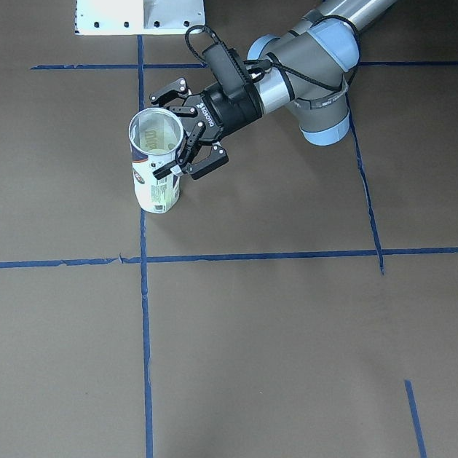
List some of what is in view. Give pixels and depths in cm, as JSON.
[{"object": "yellow Wilson tennis ball", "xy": [151, 137], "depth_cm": 76.5}]
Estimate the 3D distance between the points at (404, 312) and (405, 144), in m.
0.325
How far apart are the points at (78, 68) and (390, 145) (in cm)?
61.9
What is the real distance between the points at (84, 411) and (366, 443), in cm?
41.5
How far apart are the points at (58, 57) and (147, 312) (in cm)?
54.0
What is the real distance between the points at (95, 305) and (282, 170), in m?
0.408
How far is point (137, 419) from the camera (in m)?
0.733
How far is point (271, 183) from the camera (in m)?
0.906
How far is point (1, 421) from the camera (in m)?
0.726
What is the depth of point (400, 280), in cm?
84.3
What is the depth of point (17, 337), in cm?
77.8
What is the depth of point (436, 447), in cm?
73.5
